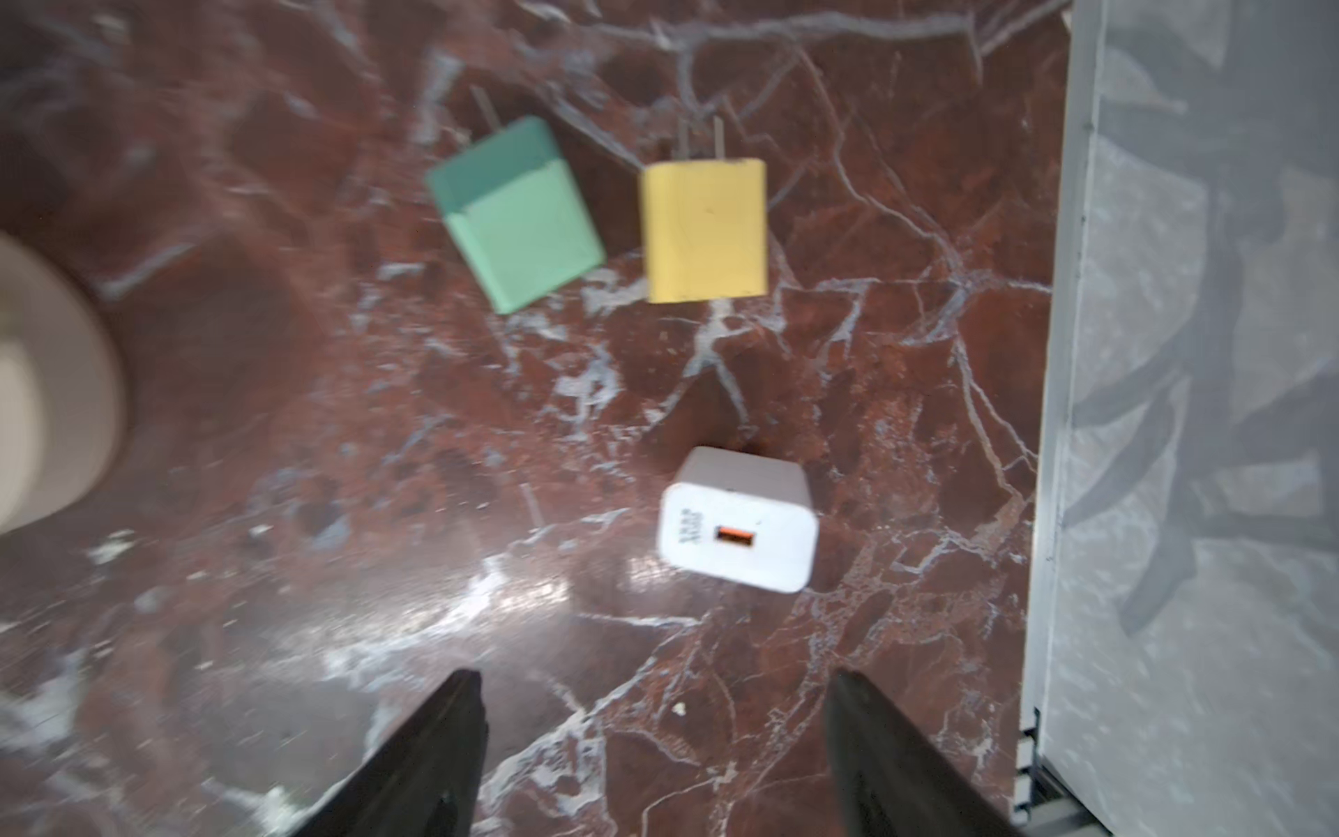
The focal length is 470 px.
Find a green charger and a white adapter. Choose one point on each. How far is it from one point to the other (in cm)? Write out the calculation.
Green charger: pixel (504, 190), depth ≈ 14.8 cm
White adapter: pixel (736, 510), depth ≈ 15.6 cm
Gap in the image plane ≈ 12.0 cm
Depth gap = 15.6 - 14.8 = 0.8 cm
Total distance = √(gap in the image plane² + depth gap²) = √(12.0² + 0.8²) = 12.0 cm
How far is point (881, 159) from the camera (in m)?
0.191
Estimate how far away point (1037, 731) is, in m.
0.310
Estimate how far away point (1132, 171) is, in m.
0.238
